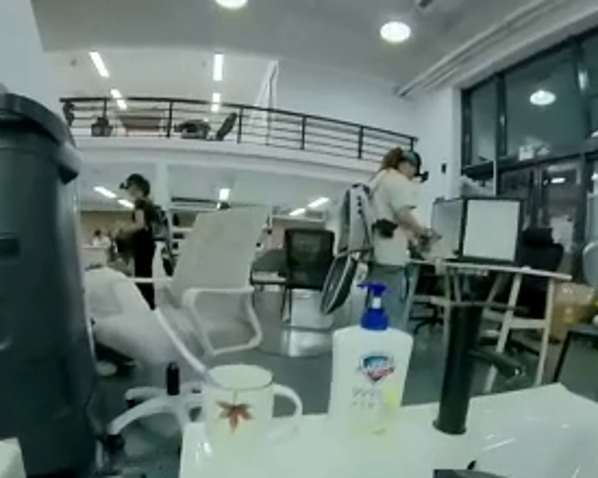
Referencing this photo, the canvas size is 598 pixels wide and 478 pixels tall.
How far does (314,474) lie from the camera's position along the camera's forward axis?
27.7 cm

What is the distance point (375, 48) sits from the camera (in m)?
6.12

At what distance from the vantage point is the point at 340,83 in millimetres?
6637

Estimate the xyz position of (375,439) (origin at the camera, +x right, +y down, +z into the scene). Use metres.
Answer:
(0.092, 0.229, 0.327)

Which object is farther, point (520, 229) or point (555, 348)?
point (555, 348)

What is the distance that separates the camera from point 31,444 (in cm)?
51.9

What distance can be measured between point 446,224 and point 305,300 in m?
1.87

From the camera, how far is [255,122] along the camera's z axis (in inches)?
247.53

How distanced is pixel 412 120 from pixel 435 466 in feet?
24.81

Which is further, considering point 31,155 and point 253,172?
point 253,172

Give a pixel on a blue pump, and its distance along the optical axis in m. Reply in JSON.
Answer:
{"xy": [375, 309], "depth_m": 0.354}

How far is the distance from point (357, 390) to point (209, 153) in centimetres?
596.7

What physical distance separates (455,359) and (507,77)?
687.7 centimetres

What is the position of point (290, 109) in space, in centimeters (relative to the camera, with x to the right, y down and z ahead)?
(-15.7, -251.2, 642.6)

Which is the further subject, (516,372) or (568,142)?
(568,142)

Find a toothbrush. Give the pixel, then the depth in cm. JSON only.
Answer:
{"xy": [183, 348], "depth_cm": 29.4}

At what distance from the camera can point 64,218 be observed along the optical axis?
2.386ft

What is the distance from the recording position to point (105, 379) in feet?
4.66

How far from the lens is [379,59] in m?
6.33
